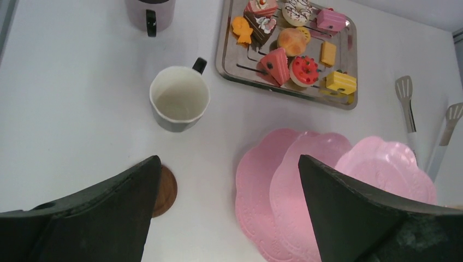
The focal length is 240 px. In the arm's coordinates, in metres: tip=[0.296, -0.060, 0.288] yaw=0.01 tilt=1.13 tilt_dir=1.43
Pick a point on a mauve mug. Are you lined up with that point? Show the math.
Mauve mug: pixel (150, 13)
Where the gripper would land if it went straight down: (185, 176)
Offset right in the picture ≈ -0.072 m
Offset up in the picture ≈ 0.252 m
Picture right, in the arm's axes = (cos(yaw), sin(yaw)) = (cos(0.01), sin(0.01)) = (1.000, 0.010)
Picture up, in the arm's axes = (-sin(yaw), cos(yaw)) = (-0.010, 1.000)
Move = offset right · picture right + offset up · picture up = -0.072 · (1.000, 0.010) + 0.252 · (-0.010, 1.000) = (-0.075, 0.251) m
Goal = tip + move = (0.296, -0.060) + (-0.075, 0.251) = (0.221, 0.191) m
Distance to move = √((-0.075)² + 0.251²) = 0.262 m
Lined up (within 0.02 m)? 0.262 ≥ 0.02, so no
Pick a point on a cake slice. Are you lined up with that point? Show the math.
Cake slice: pixel (274, 62)
Where the gripper would land if it went straight down: (185, 176)
Offset right in the picture ≈ 0.168 m
Offset up in the picture ≈ 0.228 m
Picture right, in the arm's axes = (cos(yaw), sin(yaw)) = (cos(0.01), sin(0.01)) = (1.000, 0.010)
Picture up, in the arm's axes = (-sin(yaw), cos(yaw)) = (-0.010, 1.000)
Move = offset right · picture right + offset up · picture up = 0.168 · (1.000, 0.010) + 0.228 · (-0.010, 1.000) = (0.166, 0.230) m
Goal = tip + move = (0.296, -0.060) + (0.166, 0.230) = (0.462, 0.170) m
Distance to move = √(0.166² + 0.230²) = 0.284 m
Lined up (within 0.02 m)? 0.284 ≥ 0.02, so no
